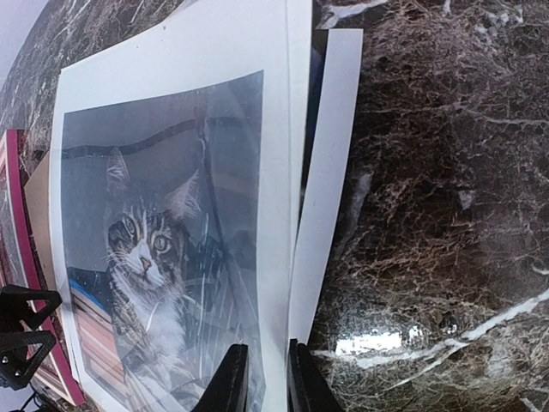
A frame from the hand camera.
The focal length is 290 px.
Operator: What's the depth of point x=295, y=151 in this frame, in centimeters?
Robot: 13.4 centimeters
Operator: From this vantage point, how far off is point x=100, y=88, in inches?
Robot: 8.1 inches
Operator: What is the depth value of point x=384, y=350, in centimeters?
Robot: 12.3 centimeters
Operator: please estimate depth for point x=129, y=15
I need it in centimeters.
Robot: 18.6 centimeters
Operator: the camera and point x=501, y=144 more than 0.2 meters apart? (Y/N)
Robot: N
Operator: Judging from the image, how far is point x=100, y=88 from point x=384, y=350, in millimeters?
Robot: 271 millimeters
